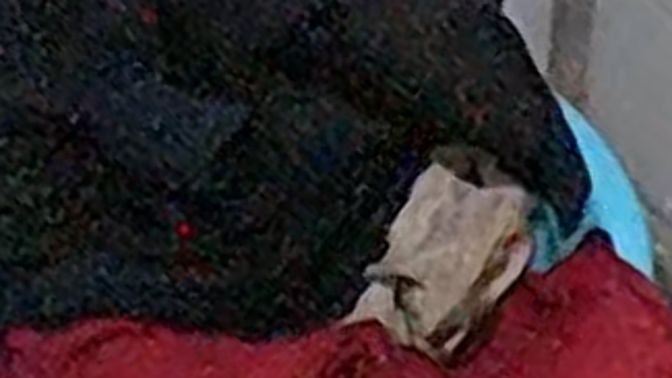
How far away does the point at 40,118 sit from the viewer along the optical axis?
0.590m

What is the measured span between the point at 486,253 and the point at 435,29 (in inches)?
4.16

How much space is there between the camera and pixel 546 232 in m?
0.612

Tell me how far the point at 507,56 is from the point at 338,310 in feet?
0.428

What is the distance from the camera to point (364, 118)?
0.635 metres

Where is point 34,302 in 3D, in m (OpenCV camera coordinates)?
(-0.118, 0.045, 0.583)

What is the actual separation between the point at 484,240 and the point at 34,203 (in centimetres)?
17.8

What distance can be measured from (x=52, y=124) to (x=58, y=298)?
0.069m

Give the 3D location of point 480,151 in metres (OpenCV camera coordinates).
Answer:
(0.062, -0.016, 0.640)

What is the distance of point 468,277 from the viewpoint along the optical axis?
0.586 meters

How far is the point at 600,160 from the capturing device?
625 millimetres

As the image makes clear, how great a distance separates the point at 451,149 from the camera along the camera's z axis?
641mm

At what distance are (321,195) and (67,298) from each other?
11.5 centimetres

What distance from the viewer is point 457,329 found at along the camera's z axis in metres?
0.591

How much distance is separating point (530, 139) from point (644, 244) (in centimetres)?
6.8

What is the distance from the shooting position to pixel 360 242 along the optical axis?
24.72 inches

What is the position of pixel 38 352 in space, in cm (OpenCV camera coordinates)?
(-11.6, 6.4, 58.0)

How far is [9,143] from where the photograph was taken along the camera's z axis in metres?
0.587
